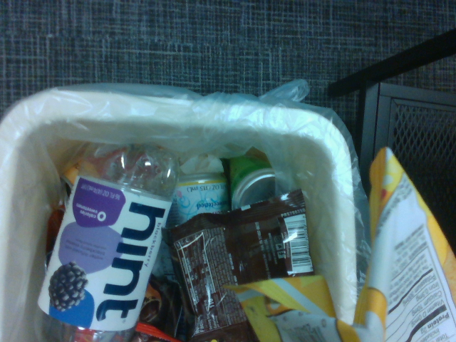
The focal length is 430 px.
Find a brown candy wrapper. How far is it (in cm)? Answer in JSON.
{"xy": [255, 242], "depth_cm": 31.9}
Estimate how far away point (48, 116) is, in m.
0.24
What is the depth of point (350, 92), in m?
0.71
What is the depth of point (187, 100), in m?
0.27
